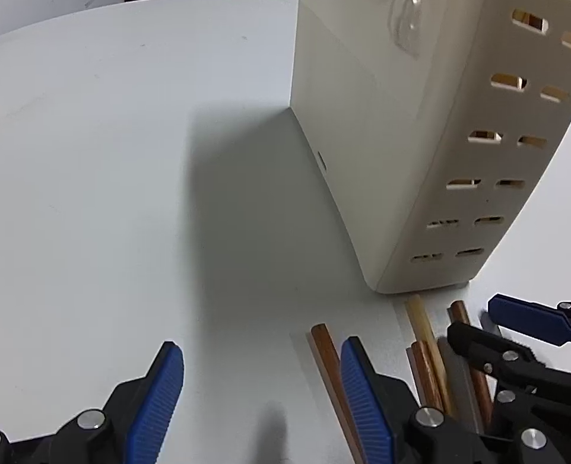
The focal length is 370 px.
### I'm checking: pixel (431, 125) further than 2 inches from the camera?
yes

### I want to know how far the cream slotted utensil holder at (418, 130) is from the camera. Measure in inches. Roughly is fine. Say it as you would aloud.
five inches

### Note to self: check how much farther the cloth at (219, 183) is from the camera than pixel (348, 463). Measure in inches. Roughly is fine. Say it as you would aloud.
not in view

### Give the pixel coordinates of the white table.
(31, 219)

